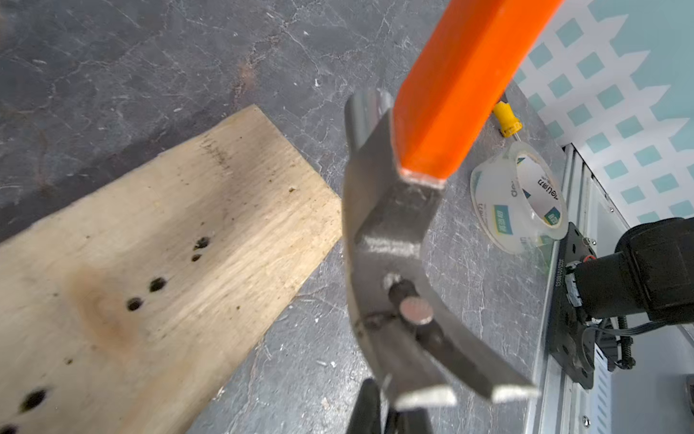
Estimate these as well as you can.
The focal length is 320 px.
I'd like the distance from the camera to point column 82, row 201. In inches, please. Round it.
Close to 5 inches.

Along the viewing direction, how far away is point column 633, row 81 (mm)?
That's 441 millimetres.

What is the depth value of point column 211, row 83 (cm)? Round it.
About 22 centimetres.

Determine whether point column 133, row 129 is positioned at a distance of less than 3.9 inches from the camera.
no

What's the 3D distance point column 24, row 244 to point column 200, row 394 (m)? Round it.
Just about 0.07 metres.

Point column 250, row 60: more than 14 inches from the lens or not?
no

